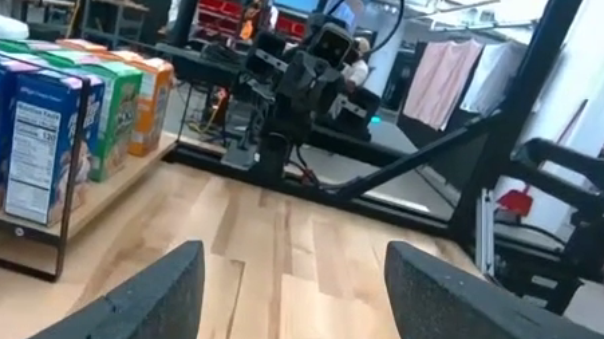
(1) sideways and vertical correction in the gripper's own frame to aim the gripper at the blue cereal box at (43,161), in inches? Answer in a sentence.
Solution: The sideways and vertical offset from the gripper's axis to the blue cereal box at (43,161) is 7.0 inches to the left and 1.7 inches down.
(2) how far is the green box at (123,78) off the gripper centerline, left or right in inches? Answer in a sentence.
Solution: The lateral offset of the green box at (123,78) from the gripper fingertips is 6.1 inches to the left.
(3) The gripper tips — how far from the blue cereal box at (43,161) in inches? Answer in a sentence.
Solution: The separation between the fingertips and the blue cereal box at (43,161) measures 11.5 inches.
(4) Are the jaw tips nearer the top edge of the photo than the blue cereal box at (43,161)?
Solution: No.
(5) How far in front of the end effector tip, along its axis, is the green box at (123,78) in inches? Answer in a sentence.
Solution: Measured along the approach axis, the fingertips are short of the green box at (123,78) by 14.8 inches.
